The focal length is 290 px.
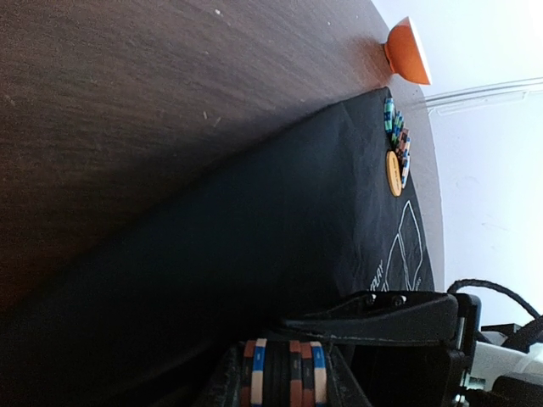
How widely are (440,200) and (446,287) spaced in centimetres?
27.0

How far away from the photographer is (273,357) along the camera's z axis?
80mm

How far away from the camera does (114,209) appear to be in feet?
0.227

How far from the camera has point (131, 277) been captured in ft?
0.224

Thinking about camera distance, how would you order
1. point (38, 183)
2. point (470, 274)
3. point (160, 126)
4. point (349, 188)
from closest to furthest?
point (38, 183) < point (160, 126) < point (349, 188) < point (470, 274)

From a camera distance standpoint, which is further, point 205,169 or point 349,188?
point 349,188

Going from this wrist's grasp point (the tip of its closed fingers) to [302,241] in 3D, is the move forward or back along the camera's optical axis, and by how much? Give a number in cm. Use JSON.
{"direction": "forward", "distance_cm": 3.8}

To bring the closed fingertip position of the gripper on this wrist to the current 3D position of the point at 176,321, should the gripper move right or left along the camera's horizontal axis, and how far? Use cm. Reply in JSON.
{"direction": "left", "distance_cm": 3.2}

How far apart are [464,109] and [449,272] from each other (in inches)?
20.65

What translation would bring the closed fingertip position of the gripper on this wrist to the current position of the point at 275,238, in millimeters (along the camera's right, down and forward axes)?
(-3, -41, 23)

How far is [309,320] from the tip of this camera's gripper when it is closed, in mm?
17

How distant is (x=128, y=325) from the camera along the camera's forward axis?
0.065m

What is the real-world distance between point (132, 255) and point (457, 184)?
916 millimetres

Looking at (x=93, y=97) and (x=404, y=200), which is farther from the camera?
(x=404, y=200)

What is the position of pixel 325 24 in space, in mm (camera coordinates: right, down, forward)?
(38, -155, 199)

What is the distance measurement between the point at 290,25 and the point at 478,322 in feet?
0.659

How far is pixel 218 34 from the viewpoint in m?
0.105

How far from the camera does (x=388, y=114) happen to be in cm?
27.2

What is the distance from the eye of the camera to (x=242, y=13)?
0.118 meters

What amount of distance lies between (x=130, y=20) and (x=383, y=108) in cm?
26.0

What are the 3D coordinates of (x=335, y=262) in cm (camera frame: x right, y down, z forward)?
(3.1, 2.8, 15.7)

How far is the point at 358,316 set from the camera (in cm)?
10.5

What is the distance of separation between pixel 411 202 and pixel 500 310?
2.152 ft

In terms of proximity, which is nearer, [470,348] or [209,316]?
[209,316]

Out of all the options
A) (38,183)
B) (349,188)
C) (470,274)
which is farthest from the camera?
(470,274)

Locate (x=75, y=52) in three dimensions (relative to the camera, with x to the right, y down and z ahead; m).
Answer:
(-0.058, -0.046, 0.058)

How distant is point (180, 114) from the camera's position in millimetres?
89
